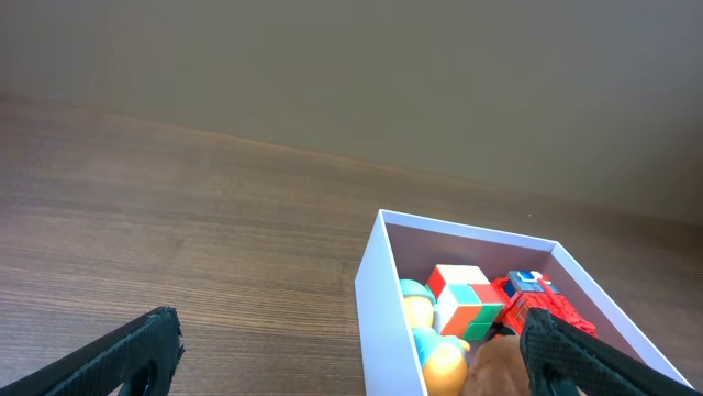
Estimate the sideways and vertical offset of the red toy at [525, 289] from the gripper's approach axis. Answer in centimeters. You'd move 15.3 centimeters to the right and 13.8 centimeters down.
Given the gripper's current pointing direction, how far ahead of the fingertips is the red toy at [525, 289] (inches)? 6.9 inches or so.
